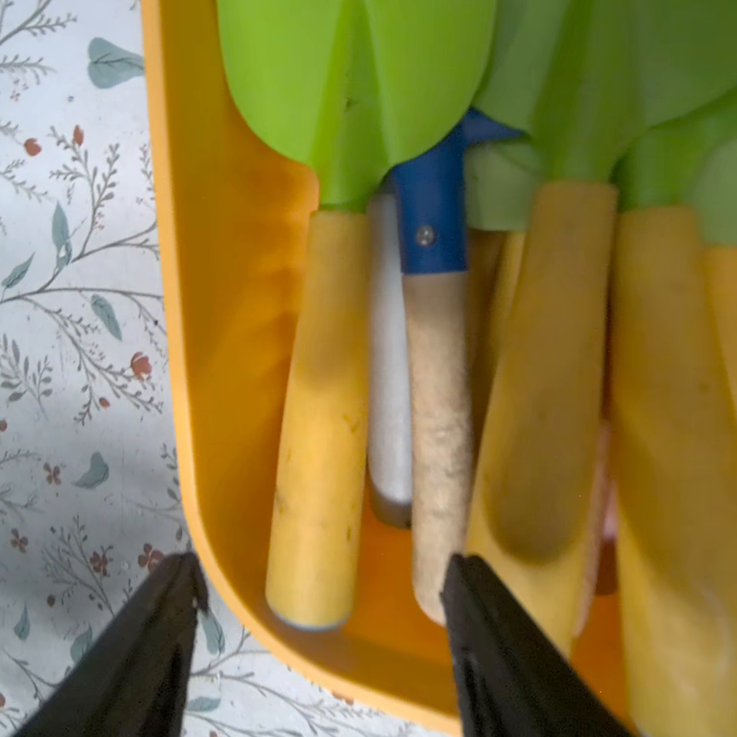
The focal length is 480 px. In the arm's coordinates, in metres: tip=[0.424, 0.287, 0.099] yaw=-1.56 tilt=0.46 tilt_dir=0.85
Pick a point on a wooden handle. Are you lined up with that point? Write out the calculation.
Wooden handle: at (436, 404)
Spot straight below the gripper: (388, 465)
Gap right in the image ≈ 0.014 m
Gap up in the image ≈ 0.022 m
Image right, in the arm's axes = (cos(yaw), sin(yaw)) = (cos(-1.56), sin(-1.56)) = (0.011, -1.000)
Image up, in the arm's axes = (-sin(yaw), cos(yaw)) = (1.000, 0.011)
Move = gap right × image right + gap up × image up = 0.014 × (0.011, -1.000) + 0.022 × (1.000, 0.011) = (0.022, -0.014) m
Goal = tip + move = (0.424, 0.287) + (0.022, -0.014) = (0.446, 0.273) m
Length of the move = √(0.022² + (-0.014)²) = 0.026 m
Lined up (within 0.02 m)? 0.026 ≥ 0.02, so no
